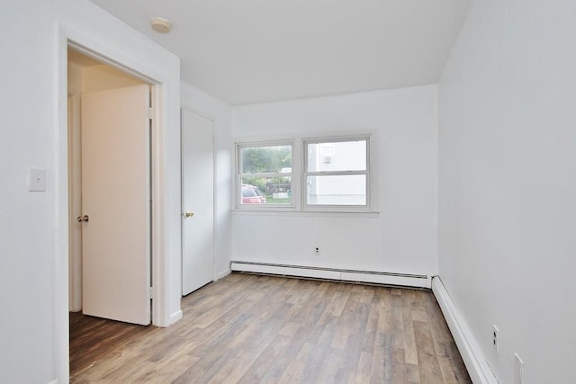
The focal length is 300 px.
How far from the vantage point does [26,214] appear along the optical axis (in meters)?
1.64

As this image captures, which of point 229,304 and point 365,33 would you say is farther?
point 229,304

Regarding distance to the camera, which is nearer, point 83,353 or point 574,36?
point 574,36

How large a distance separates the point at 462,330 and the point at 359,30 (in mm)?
2389

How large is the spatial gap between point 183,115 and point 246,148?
1.26m

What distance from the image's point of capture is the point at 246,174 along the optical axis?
448cm

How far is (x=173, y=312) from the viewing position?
8.96 ft

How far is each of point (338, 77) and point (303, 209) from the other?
1.75m

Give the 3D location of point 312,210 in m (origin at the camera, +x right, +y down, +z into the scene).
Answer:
(0.34, 0.26, 4.10)

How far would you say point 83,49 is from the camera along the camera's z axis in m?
1.97

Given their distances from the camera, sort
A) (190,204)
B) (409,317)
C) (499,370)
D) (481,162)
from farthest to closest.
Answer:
1. (190,204)
2. (409,317)
3. (481,162)
4. (499,370)

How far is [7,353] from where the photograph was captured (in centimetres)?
154

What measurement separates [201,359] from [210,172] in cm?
233

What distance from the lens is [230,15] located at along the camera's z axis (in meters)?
2.16

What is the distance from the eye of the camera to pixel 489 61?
170 cm

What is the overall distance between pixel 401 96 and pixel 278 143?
171 cm

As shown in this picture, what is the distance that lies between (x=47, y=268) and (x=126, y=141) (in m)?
1.29

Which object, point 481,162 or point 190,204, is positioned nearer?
point 481,162

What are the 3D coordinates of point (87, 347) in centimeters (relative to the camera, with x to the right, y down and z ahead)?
(-151, 118, 228)

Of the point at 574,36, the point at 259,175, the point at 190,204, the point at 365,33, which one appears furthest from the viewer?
the point at 259,175

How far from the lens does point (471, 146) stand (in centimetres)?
210

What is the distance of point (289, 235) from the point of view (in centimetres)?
422

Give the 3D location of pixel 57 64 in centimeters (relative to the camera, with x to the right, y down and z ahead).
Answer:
(-136, -75, 177)
